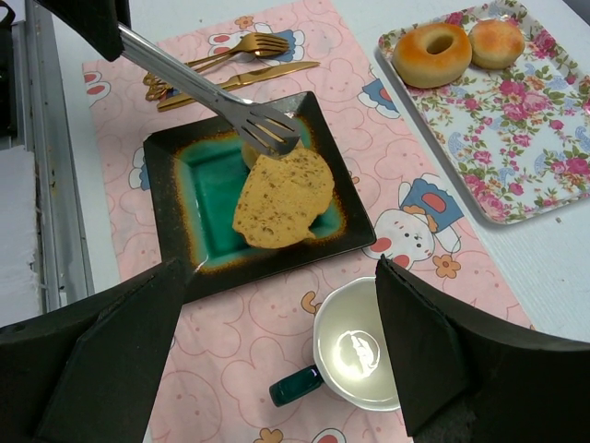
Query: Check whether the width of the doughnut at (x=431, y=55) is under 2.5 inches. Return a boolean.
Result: false
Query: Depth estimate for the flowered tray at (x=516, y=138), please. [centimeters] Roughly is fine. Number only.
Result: 41
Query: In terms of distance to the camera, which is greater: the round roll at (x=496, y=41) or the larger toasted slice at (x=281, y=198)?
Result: round roll
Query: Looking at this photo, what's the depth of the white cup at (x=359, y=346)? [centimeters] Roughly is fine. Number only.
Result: 32
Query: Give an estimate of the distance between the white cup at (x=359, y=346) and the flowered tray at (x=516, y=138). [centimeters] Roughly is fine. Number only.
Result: 30
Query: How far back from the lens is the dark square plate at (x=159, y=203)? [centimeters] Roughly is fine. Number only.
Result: 38
